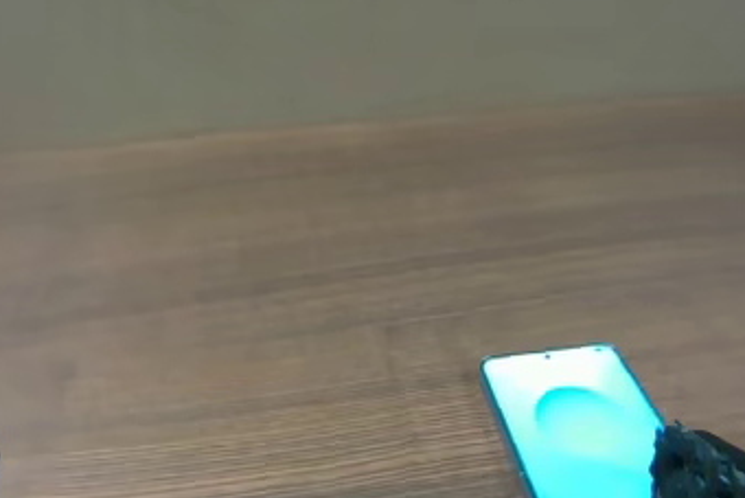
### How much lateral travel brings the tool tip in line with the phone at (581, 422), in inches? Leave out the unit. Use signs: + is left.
-4.2

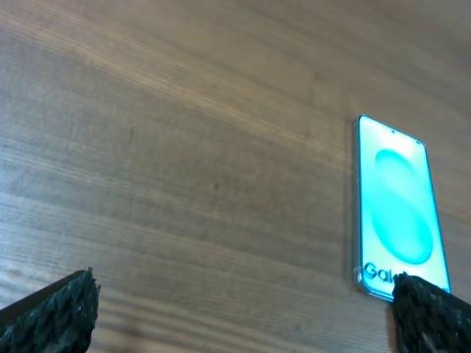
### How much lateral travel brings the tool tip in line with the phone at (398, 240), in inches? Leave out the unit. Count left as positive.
-3.8

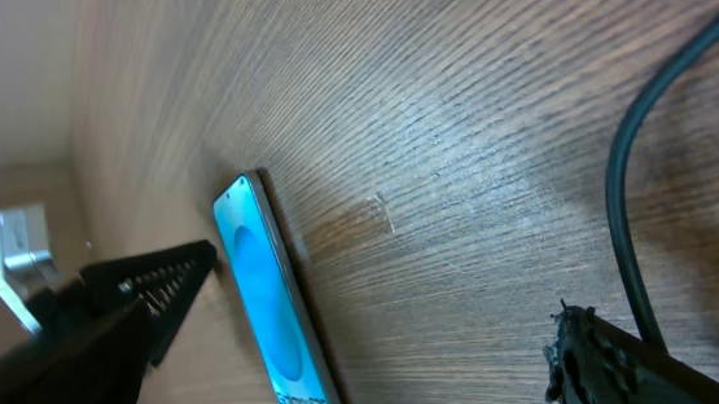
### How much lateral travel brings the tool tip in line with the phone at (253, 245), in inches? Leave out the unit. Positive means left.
2.3

